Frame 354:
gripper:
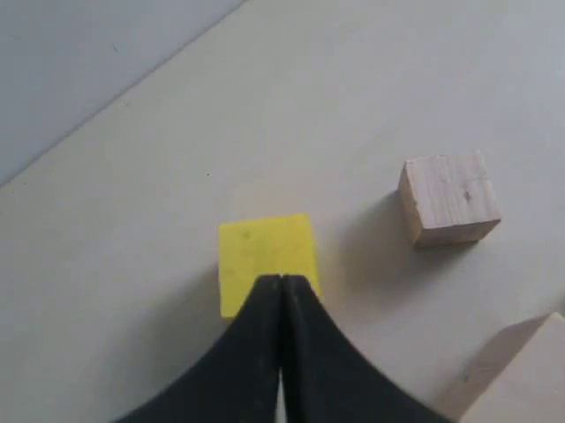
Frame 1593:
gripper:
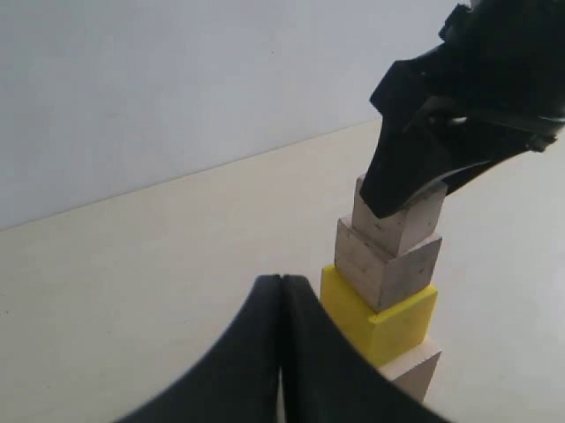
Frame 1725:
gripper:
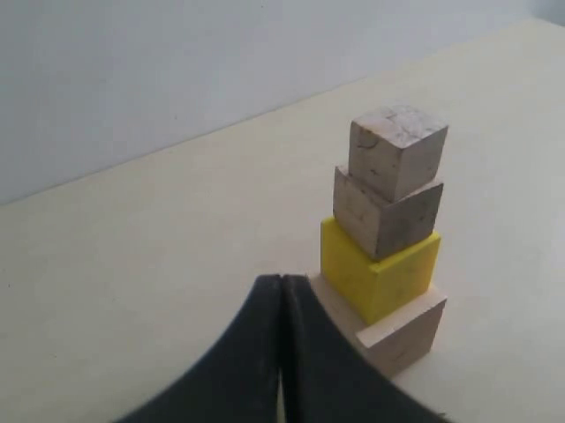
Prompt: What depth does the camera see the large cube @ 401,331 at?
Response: 328 mm

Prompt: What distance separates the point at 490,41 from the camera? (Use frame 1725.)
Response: 875 mm

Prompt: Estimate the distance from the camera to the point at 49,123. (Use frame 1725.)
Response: 563 mm

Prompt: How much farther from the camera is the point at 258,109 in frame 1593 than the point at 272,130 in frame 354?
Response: 324 mm

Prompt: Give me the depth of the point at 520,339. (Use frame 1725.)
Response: 396 mm

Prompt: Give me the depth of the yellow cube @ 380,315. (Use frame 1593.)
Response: 298 mm

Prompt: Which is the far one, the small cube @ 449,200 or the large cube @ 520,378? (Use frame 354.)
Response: The small cube

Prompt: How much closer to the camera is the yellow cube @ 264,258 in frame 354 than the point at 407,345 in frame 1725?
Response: 84 mm

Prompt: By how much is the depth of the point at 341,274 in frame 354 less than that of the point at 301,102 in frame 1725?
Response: 435 mm

